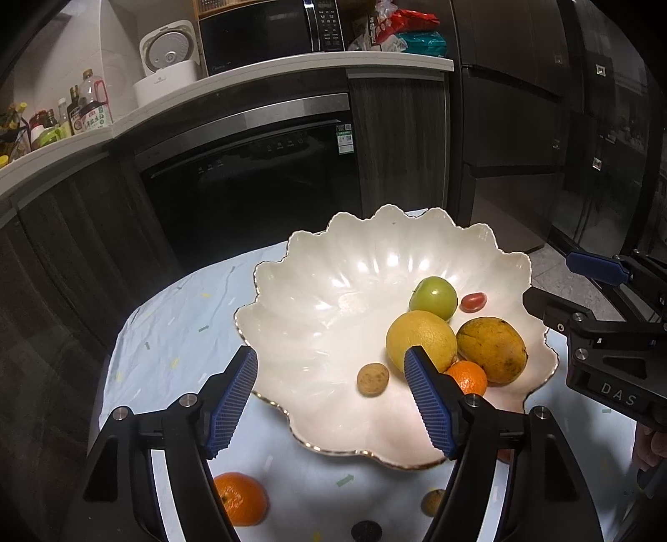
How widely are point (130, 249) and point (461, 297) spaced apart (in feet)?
2.28

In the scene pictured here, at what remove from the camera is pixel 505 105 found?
0.53 m

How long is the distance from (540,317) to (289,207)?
67.6 centimetres

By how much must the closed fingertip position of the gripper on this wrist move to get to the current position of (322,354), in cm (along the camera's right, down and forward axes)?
(-0.7, 3.4, 10.8)

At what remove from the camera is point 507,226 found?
825 millimetres

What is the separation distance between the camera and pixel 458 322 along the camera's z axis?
0.24 meters

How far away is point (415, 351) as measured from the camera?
0.354ft

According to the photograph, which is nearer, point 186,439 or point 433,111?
point 186,439

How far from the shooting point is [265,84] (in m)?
0.47

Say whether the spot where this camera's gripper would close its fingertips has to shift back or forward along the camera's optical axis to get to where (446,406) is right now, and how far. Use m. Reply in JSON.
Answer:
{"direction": "back", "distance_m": 0.059}

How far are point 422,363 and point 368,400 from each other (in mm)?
118

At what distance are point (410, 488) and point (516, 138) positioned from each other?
39.20 inches

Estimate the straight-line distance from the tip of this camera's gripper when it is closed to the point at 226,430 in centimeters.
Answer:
7.0

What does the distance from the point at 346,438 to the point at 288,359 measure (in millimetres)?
92

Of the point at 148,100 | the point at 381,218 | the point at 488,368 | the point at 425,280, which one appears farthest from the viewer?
the point at 148,100

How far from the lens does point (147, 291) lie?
539 mm

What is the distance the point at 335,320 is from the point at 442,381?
18.9 cm

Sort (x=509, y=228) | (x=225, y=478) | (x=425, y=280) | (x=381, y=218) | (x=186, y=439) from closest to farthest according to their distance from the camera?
(x=186, y=439)
(x=225, y=478)
(x=425, y=280)
(x=381, y=218)
(x=509, y=228)

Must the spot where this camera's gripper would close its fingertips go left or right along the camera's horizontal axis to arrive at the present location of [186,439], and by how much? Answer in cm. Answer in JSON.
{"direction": "left", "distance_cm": 4.1}

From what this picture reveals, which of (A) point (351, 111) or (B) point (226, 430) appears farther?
(A) point (351, 111)

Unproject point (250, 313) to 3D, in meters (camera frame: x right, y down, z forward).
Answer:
(-0.071, 0.027, 0.218)

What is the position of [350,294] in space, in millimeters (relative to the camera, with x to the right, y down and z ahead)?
(23, 14, 294)

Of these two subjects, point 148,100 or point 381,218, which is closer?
point 381,218

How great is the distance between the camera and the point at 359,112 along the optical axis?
0.57m

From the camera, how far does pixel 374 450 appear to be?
0.13 meters

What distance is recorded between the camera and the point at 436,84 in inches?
21.46

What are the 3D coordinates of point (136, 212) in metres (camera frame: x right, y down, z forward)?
(-0.530, -0.194, 0.534)
